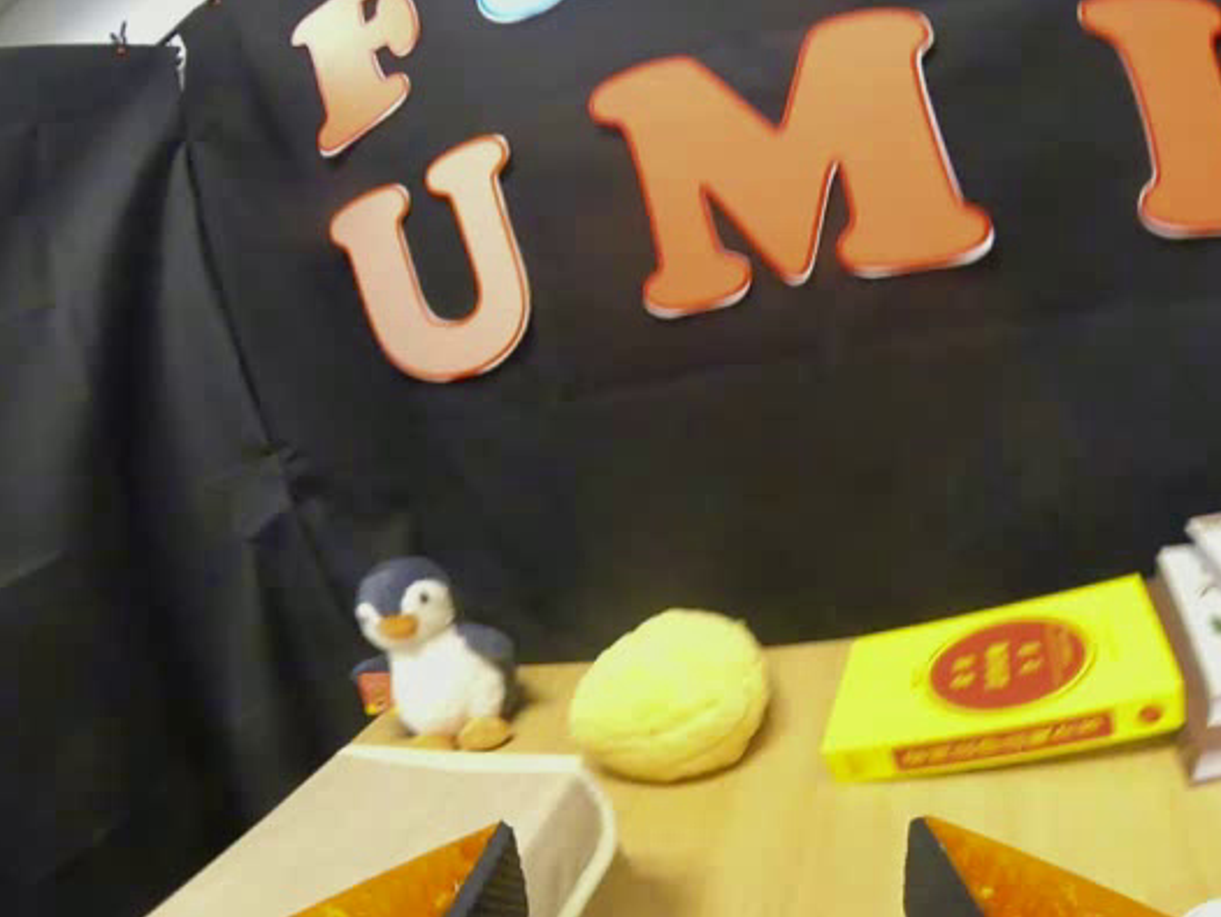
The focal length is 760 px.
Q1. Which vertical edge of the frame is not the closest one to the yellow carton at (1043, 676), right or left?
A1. Left

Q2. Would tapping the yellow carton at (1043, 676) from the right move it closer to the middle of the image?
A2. Yes

